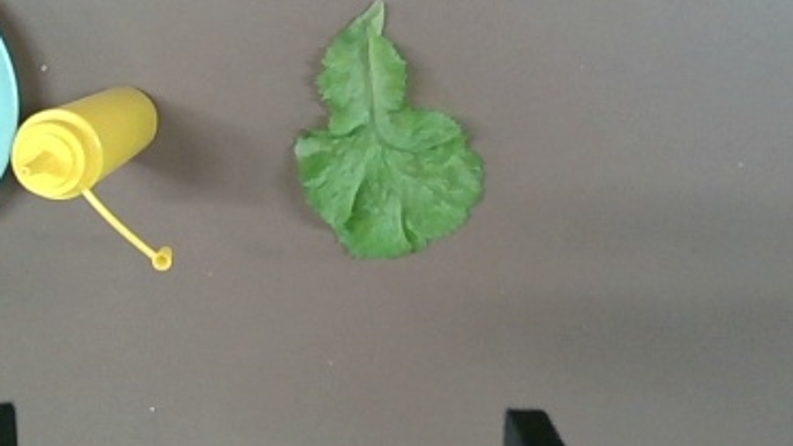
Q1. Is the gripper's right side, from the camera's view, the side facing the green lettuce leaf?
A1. Yes

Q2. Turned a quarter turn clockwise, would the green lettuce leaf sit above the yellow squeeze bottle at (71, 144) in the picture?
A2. No

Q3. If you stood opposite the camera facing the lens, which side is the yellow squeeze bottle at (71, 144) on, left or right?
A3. Right

